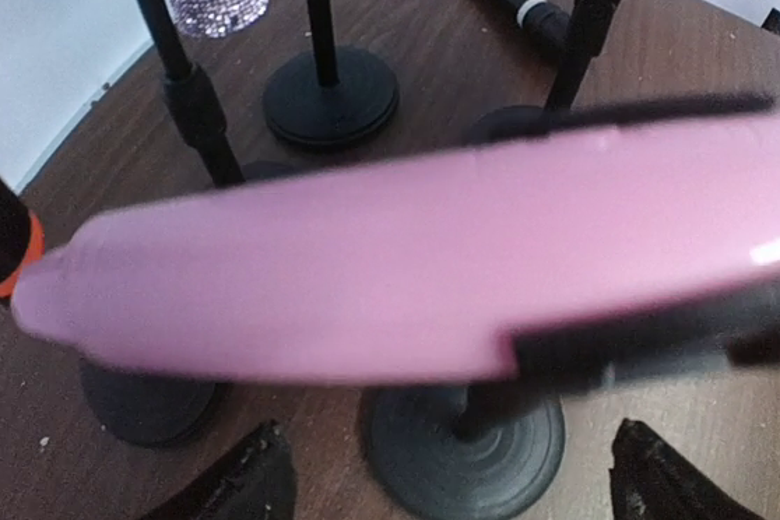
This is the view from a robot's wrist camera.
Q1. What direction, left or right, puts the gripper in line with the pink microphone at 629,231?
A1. For the pink microphone at 629,231, it's right.

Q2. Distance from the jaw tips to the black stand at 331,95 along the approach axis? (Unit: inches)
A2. The black stand at 331,95: 11.6 in.

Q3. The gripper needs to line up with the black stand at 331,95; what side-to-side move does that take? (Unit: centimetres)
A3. Roughly 9.5 cm to the left for the black stand at 331,95.

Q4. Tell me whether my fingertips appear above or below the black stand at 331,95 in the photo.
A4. In the photo, the fingertips are below the black stand at 331,95.

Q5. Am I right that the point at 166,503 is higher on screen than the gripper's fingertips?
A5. No.

